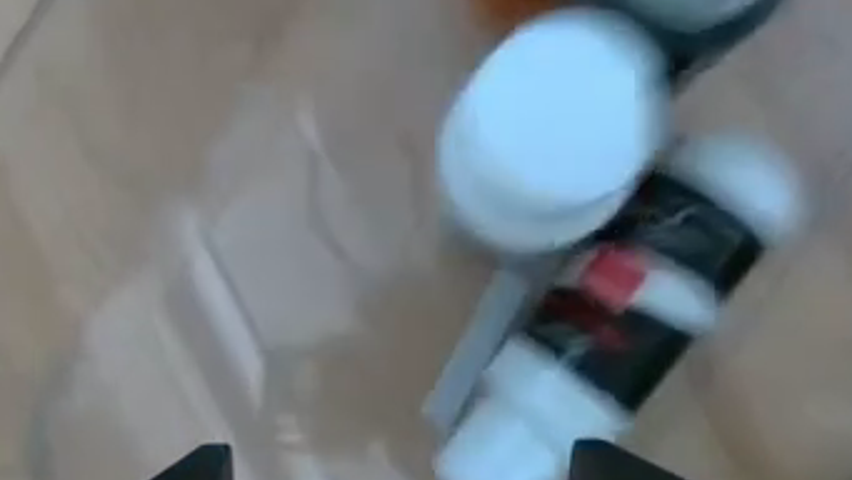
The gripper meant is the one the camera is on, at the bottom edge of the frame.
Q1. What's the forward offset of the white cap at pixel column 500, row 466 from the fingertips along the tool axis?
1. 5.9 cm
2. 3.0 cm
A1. 1

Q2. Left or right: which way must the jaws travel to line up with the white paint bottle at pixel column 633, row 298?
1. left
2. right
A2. 2

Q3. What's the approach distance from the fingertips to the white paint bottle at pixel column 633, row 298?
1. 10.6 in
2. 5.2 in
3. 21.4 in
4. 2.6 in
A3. 4

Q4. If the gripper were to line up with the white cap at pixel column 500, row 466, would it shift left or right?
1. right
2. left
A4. 1

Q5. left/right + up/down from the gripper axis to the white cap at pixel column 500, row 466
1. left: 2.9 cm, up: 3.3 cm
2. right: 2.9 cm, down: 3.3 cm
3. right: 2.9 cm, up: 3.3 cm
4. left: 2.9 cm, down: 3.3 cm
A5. 2

